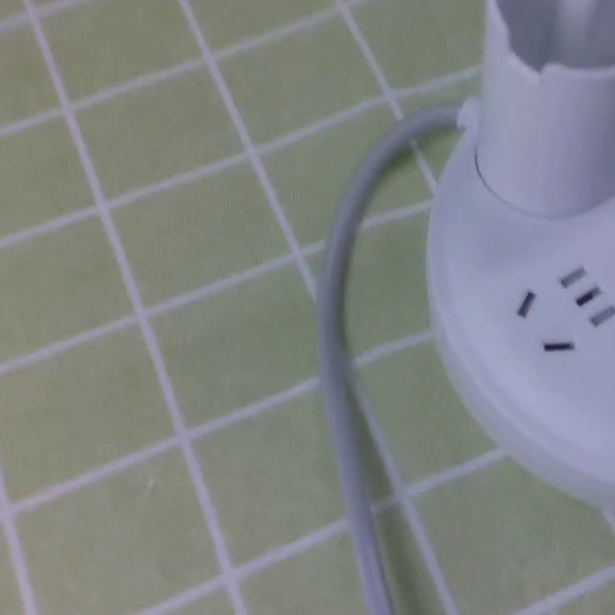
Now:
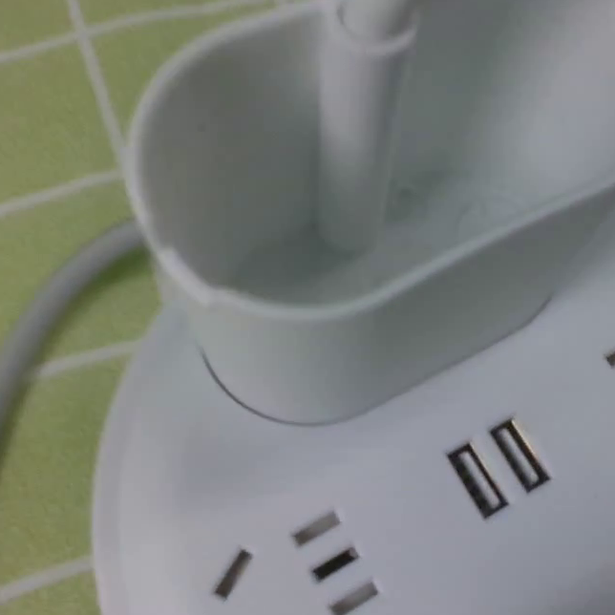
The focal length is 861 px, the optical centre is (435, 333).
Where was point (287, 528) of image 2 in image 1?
[555, 277]
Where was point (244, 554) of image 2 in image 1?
[531, 293]
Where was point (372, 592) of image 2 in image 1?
[614, 311]
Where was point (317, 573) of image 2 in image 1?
[578, 301]
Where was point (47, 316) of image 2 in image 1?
[357, 190]
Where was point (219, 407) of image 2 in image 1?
[501, 213]
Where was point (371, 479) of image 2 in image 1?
[604, 248]
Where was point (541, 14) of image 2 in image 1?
out of view
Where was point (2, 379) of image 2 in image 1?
[337, 231]
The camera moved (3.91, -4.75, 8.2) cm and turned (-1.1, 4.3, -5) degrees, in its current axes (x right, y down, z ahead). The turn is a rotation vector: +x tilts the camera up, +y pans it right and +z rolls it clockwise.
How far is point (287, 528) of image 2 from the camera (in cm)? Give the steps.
Match in image 1: (555, 277)
Lens distortion: small
Corrected for the turn = (555, 277) rotated by (1.1, -4.3, 5) degrees = (495, 269)
Disparity in y = 269 - 528 = -259 px
Pixels from centre = 269 - 333 = -64 px
Depth = (focal length * move down - pixels from centre * move ahead) / disparity = (861 * (-4.75) - (-64) * 8.2) / (-259) = (-4089.75 - (-524.8)) / (-259) = -3564.95 / (-259) = 13.8 cm
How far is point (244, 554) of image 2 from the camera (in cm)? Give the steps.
Match in image 1: (531, 293)
Lens distortion: small
Corrected for the turn = (531, 293) rotated by (1.1, -4.3, 5) degrees = (470, 282)
Disparity in y = 282 - 554 = -272 px
Pixels from centre = 282 - 333 = -51 px
Depth = (focal length * move down - pixels from centre * move ahead) / disparity = (861 * (-4.75) - (-51) * 8.2) / (-272) = (-4089.75 - (-418.2)) / (-272) = -3671.55 / (-272) = 13.5 cm
